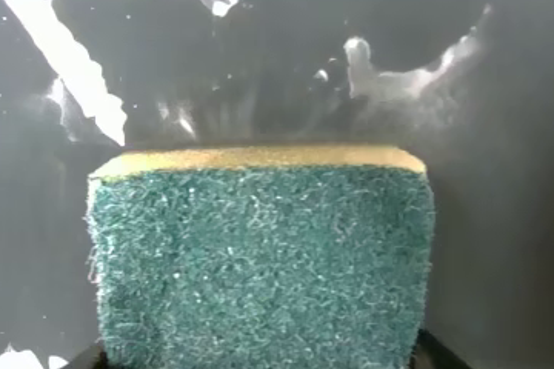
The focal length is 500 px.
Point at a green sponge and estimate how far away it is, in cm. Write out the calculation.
Position in the image: (263, 242)
Opposite edges: (98, 303), (423, 299)
Span in the image = √((423 − 98)² + (303 − 299)²) = 325 px
Actual span ≈ 5.2 cm
Depth = focal length × actual span ÷ span in the image = 500 × 5.2 ÷ 325 = 8.0 cm
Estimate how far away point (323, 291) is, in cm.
8.0
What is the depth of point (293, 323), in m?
0.081
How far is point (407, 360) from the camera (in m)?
0.082
